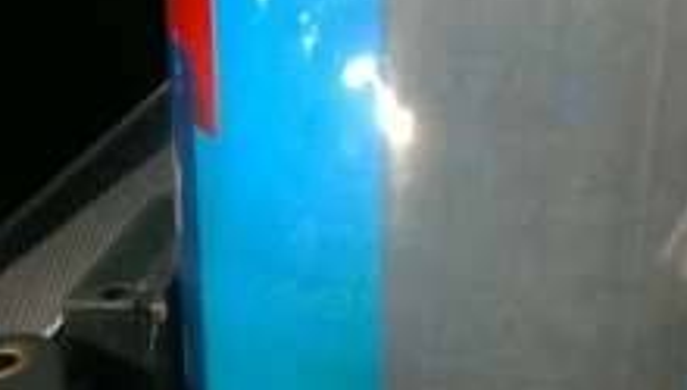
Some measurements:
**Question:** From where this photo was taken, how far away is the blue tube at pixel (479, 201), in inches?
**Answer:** 1.8

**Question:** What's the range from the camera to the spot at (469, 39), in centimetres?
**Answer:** 4.5

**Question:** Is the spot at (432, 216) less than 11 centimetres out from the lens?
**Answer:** yes

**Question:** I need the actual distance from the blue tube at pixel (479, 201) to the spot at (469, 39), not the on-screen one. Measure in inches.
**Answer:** 0.4

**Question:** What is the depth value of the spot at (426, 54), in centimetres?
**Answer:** 4.5

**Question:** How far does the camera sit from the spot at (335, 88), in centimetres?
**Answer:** 4.9

